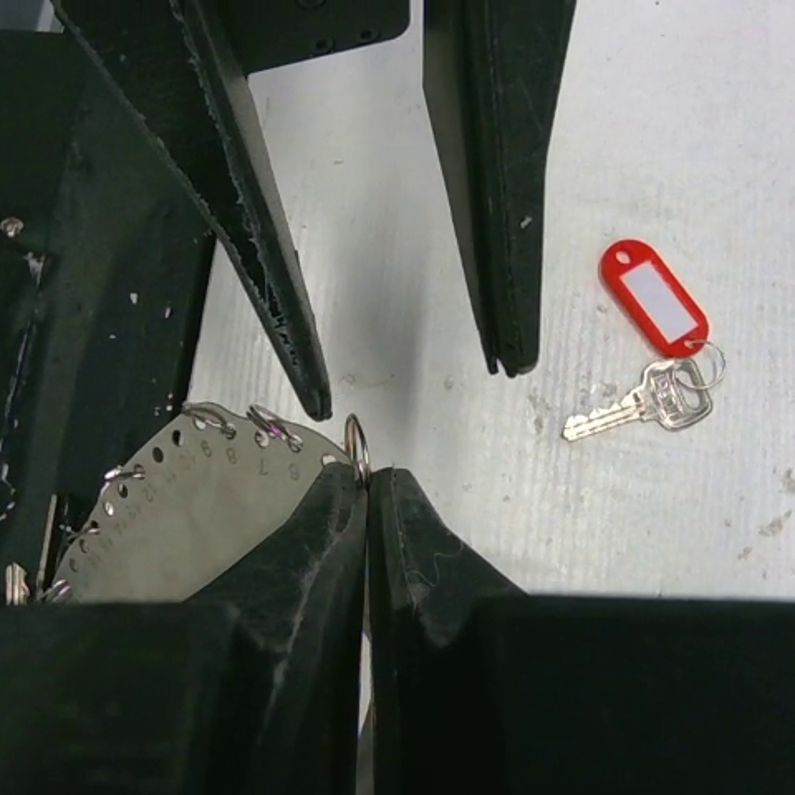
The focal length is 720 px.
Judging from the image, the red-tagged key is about 5 centimetres long.
